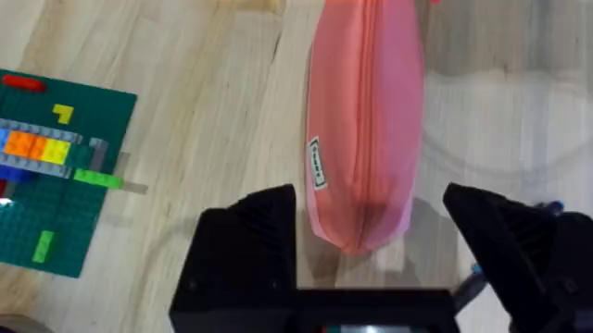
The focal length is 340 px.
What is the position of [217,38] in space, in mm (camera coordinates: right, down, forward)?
(-72, -124, 316)

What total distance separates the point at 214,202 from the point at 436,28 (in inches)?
10.25

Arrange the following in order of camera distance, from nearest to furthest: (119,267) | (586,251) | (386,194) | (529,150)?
1. (586,251)
2. (386,194)
3. (119,267)
4. (529,150)

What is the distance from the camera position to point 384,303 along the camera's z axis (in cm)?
9.2

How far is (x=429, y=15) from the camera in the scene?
0.322 meters

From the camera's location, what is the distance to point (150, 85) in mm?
306

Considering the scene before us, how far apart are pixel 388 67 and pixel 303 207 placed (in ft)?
0.417

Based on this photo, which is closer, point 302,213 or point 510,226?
point 510,226

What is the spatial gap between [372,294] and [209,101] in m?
0.248

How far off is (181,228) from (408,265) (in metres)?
0.187

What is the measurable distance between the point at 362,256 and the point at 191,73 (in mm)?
221

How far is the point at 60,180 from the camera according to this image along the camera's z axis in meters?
0.282

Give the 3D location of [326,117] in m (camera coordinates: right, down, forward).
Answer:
(0.023, -0.037, 0.236)

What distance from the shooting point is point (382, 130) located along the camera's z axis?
0.207 meters

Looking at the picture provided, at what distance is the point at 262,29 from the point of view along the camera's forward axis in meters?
0.318

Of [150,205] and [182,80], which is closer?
[150,205]

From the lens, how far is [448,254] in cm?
27.2

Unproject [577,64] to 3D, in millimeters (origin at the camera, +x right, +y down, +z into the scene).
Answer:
(261, -97, 310)

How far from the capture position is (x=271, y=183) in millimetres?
286

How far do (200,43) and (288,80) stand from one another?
3.57 inches

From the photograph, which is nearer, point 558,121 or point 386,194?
point 386,194

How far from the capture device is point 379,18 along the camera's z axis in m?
0.223

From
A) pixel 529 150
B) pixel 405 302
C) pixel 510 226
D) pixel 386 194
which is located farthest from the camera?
pixel 529 150
